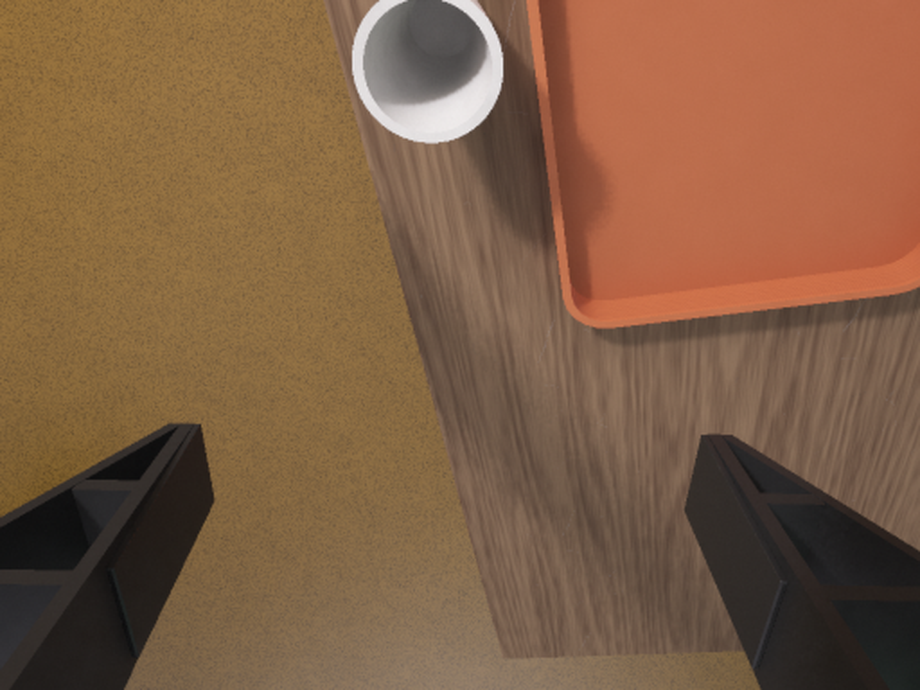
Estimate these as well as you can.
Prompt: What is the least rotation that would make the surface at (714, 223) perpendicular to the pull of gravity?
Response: About 0 degrees

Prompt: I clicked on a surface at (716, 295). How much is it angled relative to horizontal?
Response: About 88 degrees

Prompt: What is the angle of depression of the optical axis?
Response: About 52 degrees

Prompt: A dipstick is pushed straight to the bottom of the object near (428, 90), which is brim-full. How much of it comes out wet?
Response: About 79 millimetres

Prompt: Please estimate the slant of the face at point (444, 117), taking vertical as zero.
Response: About 7 degrees

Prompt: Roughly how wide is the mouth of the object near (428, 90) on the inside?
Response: About 56 millimetres

